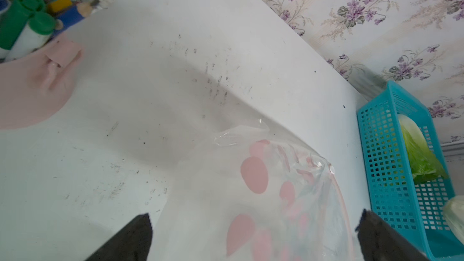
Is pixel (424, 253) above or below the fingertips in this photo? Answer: Pixel (424, 253) appears below the fingertips in the photo.
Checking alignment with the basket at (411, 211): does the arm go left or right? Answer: Hmm, right.
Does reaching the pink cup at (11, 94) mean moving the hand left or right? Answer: Pretty sure it's left.
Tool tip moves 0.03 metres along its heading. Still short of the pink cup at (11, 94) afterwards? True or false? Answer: true
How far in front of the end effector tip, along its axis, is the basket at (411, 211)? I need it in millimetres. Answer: 209 millimetres from the fingertips.
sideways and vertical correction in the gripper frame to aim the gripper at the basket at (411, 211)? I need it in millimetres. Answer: It's 291 millimetres right and 262 millimetres down in the gripper's frame.
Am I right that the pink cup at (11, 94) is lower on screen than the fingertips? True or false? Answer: False.
